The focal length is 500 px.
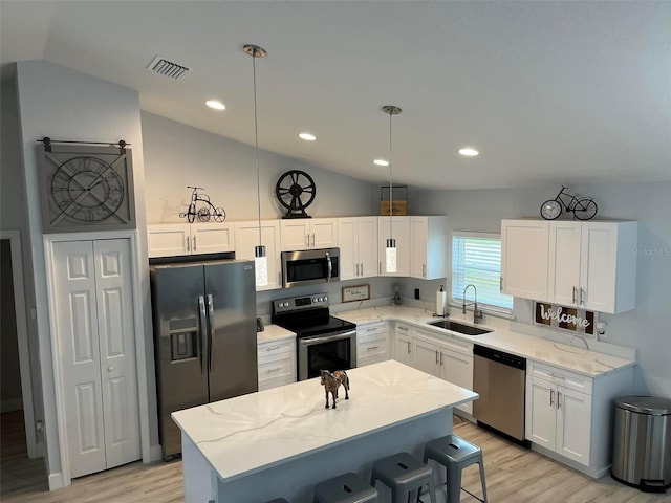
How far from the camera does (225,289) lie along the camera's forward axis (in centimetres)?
459

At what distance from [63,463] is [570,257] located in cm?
458

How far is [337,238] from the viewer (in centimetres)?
577

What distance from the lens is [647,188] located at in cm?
411

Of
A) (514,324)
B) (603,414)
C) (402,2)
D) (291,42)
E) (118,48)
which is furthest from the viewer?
(514,324)

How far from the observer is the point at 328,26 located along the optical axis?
2.42 metres

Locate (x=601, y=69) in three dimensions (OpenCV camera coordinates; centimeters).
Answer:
(128, -88, 240)

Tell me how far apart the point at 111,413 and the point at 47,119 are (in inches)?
97.0

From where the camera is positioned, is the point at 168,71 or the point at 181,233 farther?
the point at 181,233

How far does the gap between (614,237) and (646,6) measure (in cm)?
254

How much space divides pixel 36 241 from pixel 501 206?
14.2 feet

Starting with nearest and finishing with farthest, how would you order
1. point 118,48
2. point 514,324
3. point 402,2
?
point 402,2 < point 118,48 < point 514,324

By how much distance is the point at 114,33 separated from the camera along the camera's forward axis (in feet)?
9.66

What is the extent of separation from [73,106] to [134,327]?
1872 mm

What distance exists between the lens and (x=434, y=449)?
3.36 metres

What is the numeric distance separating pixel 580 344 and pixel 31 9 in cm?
486

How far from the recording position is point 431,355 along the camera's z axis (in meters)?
5.46

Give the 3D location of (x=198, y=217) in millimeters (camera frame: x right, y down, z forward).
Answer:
(-1388, -346, 5047)

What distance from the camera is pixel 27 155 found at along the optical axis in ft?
12.4

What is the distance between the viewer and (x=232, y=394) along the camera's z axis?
4.69 metres

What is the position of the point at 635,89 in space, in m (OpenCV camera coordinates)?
(1.54, -0.83, 2.56)

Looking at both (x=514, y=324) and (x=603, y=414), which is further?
(x=514, y=324)
